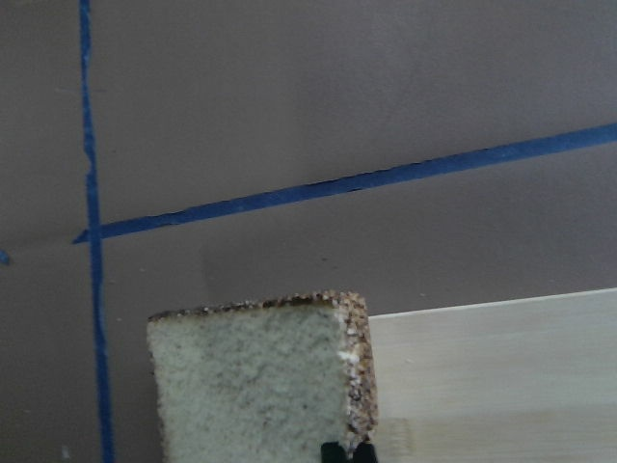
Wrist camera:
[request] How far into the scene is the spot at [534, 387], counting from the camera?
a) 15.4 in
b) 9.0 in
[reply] b
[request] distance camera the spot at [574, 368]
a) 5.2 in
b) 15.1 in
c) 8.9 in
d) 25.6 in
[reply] c
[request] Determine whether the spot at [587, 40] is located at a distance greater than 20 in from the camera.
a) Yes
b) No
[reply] b
